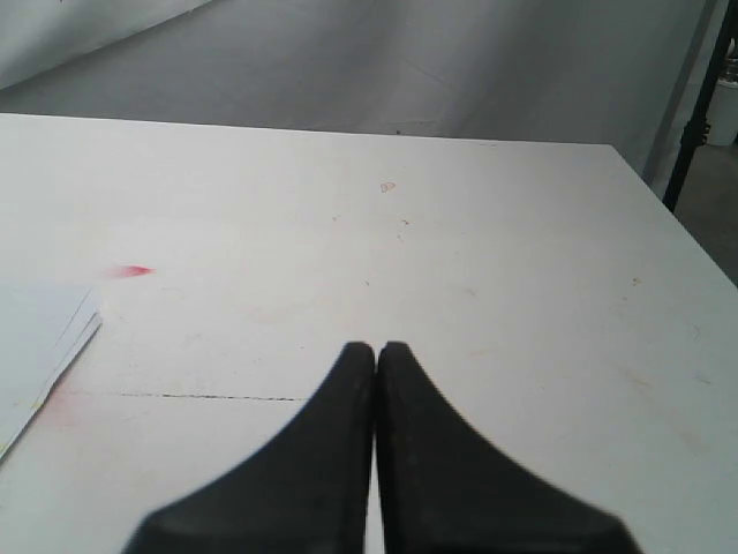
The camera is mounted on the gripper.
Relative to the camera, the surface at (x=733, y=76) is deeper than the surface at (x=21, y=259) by 209.6 centimeters.
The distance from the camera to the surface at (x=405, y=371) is 10.2 centimeters.
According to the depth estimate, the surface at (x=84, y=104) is 90.0 centimeters from the camera.
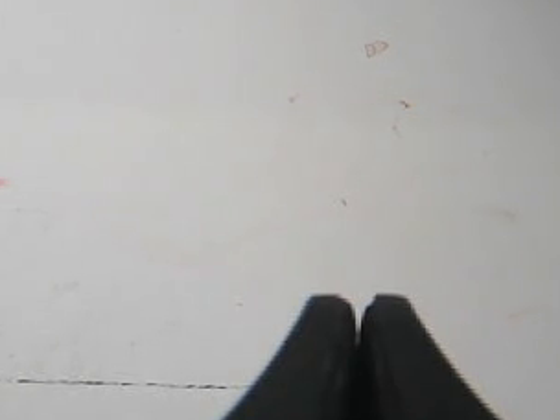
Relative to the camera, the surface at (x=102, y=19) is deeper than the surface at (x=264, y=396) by 49.3 centimeters.
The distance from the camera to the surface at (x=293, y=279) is 39.7 centimeters.
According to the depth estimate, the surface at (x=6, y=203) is 43.3 centimeters from the camera.
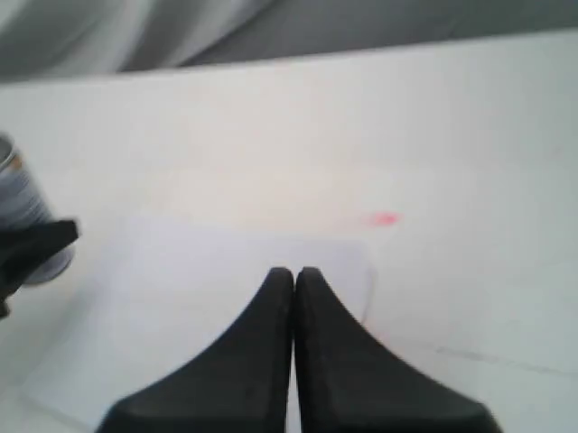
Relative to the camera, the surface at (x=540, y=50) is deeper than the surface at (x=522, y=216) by 13.8 centimeters.
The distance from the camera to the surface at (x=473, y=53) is 56.8 centimeters.
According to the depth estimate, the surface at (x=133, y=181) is 60.8 centimeters from the camera.
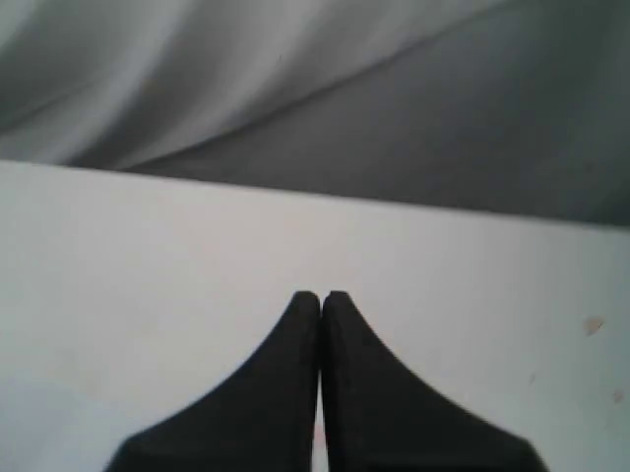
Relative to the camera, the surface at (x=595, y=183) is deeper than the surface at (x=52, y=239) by 17.3 centimeters.
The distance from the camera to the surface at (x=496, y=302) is 48.3 centimeters.
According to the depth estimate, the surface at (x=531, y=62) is 72.0 centimeters from the camera.
